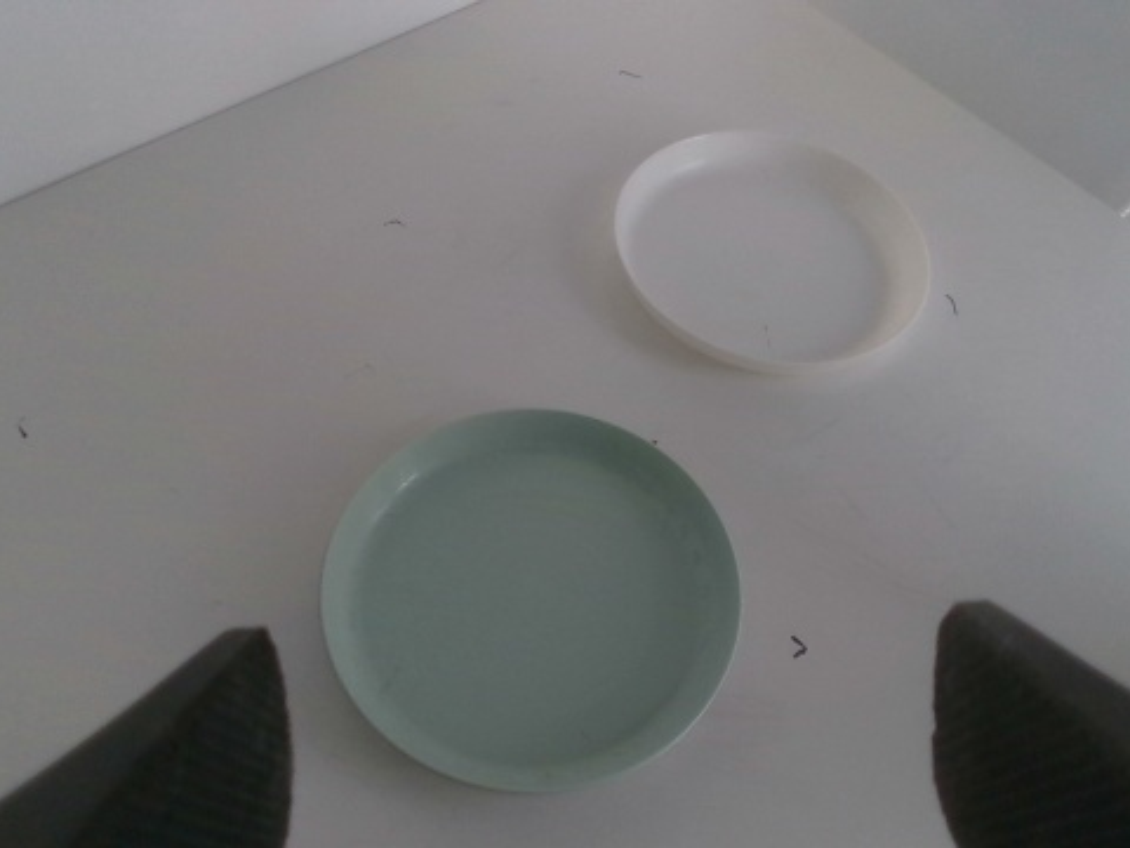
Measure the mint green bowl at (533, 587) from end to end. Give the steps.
True size ~ 19.4 cm
Edges: (323, 600), (738, 600)
Size in the image = 738 - 323 = 415 px
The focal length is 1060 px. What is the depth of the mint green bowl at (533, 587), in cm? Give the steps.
Depth = focal length * true size / size in the image = 1060 * 19.4 / 415 = 49.6 cm
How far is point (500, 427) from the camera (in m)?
0.566
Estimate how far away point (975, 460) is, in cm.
59.6
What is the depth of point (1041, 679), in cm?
9.6
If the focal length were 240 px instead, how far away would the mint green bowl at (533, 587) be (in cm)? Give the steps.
Depth = focal length * true size / size in the image = 240 * 19.4 / 415 = 11.2 cm
